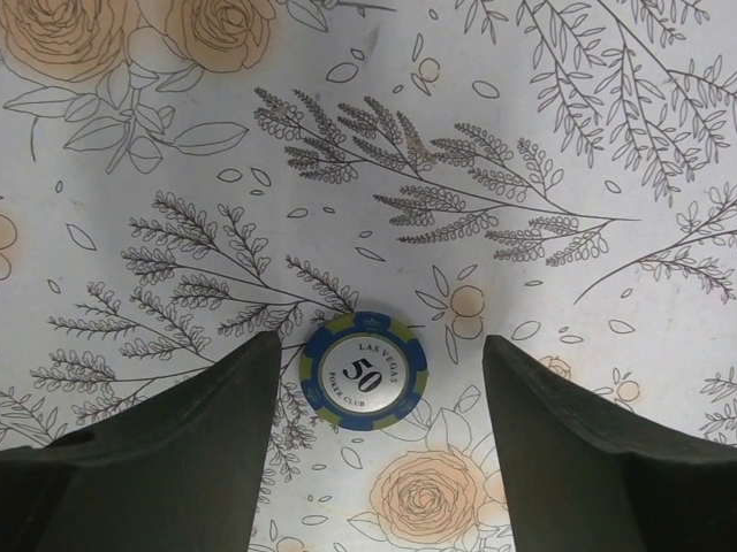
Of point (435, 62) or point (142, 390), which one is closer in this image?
point (435, 62)

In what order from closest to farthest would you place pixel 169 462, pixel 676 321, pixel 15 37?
pixel 169 462
pixel 15 37
pixel 676 321

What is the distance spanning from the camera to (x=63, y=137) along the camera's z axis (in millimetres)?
139

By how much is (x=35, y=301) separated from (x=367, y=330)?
100 mm

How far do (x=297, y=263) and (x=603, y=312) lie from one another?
0.096 meters

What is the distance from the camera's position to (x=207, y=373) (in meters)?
0.109

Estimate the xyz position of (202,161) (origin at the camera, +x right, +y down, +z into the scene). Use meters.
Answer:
(-0.046, -0.032, 0.141)

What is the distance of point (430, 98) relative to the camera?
5.38 inches

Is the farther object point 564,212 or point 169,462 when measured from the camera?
point 564,212

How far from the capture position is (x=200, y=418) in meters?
0.086

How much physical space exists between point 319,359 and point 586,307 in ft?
0.278

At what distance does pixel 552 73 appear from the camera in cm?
13.5

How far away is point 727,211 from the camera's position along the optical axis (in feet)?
0.474

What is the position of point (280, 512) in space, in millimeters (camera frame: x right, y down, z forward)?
(-30, 81, 170)

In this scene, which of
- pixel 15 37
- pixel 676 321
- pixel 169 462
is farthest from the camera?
pixel 676 321

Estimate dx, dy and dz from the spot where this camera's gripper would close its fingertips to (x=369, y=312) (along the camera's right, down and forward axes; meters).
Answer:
(-0.005, -0.009, 0.002)

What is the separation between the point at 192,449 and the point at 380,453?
9.3cm

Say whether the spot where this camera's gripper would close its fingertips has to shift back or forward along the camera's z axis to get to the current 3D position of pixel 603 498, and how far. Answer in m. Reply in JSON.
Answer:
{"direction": "back", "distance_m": 0.083}

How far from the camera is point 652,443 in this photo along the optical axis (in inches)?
2.69

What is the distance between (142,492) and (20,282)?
11.4 centimetres

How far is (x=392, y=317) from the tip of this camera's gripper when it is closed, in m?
0.009

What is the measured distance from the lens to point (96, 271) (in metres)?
0.149

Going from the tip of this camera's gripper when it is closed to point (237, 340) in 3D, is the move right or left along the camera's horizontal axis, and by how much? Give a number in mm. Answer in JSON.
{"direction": "left", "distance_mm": 45}

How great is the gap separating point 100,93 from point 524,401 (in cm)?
13.4

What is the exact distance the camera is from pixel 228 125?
0.454 feet

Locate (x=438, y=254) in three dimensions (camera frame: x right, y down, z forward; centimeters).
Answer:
(2.1, -0.6, 14.8)
